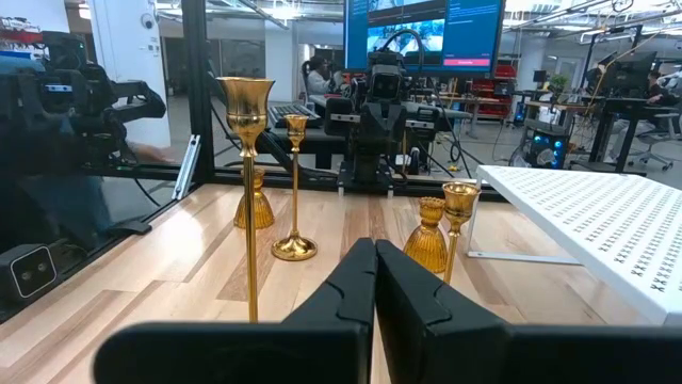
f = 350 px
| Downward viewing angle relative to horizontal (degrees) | 18 |
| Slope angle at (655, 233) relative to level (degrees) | 4 |
